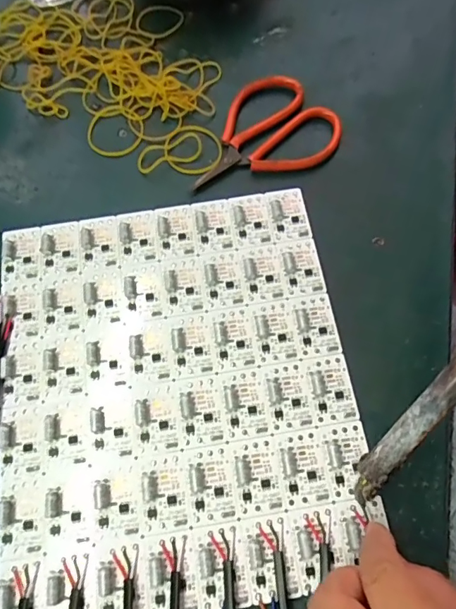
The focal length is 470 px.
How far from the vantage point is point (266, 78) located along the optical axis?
0.353 metres

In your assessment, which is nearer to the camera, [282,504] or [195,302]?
[282,504]

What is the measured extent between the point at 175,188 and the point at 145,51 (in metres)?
0.126

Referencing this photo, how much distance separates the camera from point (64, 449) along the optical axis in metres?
0.260

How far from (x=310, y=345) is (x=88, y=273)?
149mm

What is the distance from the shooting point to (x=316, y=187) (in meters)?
0.327

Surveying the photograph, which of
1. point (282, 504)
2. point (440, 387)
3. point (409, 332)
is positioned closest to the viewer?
point (440, 387)

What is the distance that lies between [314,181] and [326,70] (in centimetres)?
10.2

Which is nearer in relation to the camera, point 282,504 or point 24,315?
point 282,504

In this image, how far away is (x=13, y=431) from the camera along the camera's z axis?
26.4 centimetres

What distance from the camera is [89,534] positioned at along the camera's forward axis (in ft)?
0.794

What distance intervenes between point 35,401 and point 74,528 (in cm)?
7.4

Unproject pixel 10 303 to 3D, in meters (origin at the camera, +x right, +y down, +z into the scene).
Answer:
(-0.135, -0.001, 0.293)

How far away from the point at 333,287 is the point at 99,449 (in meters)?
0.171

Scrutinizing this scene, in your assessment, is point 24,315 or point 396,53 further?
point 396,53

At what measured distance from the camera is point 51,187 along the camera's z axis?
0.330 meters

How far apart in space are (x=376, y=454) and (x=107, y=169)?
0.254 metres

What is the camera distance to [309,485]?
0.251 meters

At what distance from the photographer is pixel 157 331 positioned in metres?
0.286

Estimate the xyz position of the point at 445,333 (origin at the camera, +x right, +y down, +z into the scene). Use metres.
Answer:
(0.132, 0.018, 0.283)

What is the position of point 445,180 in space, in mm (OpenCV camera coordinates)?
(150, -86, 323)

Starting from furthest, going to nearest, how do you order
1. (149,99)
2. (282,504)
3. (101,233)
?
(149,99) → (101,233) → (282,504)

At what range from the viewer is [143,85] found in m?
0.358
